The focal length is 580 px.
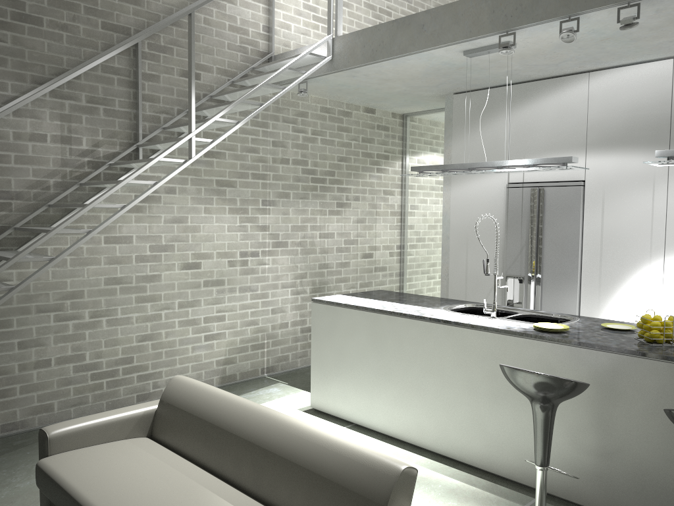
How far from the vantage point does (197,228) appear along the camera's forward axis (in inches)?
215

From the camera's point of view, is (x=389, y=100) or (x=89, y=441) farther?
(x=389, y=100)

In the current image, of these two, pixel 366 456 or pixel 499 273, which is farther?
pixel 499 273

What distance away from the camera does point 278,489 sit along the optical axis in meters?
2.62

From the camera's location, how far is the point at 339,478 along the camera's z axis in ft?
7.91

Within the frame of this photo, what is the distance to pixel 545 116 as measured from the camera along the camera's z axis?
5453 millimetres

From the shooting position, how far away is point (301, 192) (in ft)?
20.8

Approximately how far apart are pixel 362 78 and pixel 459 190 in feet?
5.15

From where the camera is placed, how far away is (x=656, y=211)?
4.81 m

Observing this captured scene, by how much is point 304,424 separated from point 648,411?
187cm

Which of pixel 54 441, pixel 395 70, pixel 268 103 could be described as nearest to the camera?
pixel 54 441

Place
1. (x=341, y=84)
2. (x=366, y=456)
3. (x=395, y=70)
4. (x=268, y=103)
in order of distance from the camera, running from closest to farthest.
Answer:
(x=366, y=456) < (x=268, y=103) < (x=395, y=70) < (x=341, y=84)

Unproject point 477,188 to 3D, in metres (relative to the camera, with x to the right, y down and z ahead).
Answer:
(1.44, -0.66, 6.00)

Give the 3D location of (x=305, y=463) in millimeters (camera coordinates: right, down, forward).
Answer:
(-137, 921, 2557)

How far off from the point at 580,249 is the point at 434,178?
233 cm

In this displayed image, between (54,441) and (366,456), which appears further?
(54,441)

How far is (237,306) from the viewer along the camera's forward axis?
583cm

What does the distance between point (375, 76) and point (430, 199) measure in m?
2.16

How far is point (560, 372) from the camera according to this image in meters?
3.48

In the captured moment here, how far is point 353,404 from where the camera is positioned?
4.72 m

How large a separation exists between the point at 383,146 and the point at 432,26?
2.76 meters

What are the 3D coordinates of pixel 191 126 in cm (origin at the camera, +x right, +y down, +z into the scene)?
(-108, -94, 434)

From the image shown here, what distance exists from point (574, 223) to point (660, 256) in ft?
2.47
